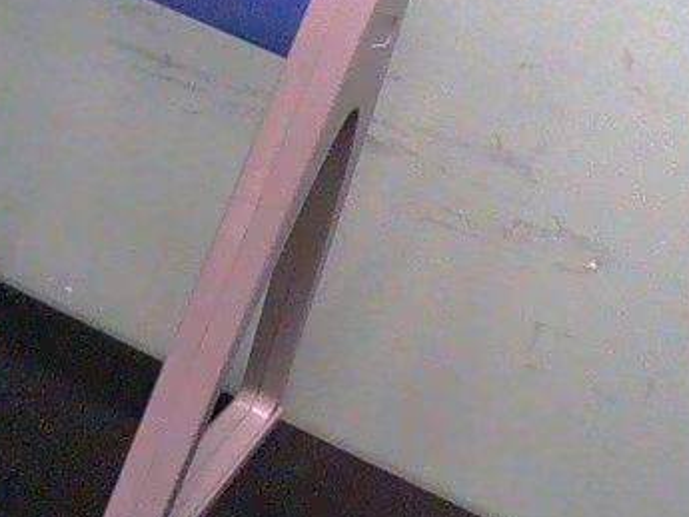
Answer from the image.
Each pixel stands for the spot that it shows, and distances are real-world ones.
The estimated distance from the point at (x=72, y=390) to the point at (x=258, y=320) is ten centimetres.
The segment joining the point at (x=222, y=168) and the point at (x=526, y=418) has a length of twenty-one centimetres.
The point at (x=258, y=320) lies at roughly forty-one centimetres from the camera.
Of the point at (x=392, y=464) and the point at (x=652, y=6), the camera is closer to the point at (x=652, y=6).
